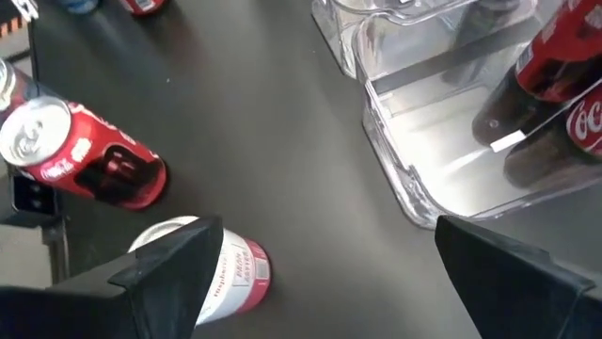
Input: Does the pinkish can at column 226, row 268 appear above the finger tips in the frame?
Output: no
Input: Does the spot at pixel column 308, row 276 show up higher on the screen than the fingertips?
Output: no
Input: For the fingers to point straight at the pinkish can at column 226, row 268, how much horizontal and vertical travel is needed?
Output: left 55 millimeters, down 61 millimeters
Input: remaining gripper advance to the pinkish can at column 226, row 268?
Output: 53 millimeters
